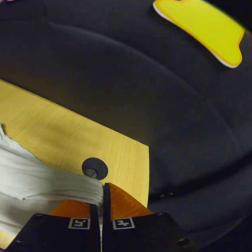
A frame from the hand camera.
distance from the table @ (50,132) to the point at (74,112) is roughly 10.7 cm
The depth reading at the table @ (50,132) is 24.6 cm.
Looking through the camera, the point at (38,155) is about 19.0 cm away.
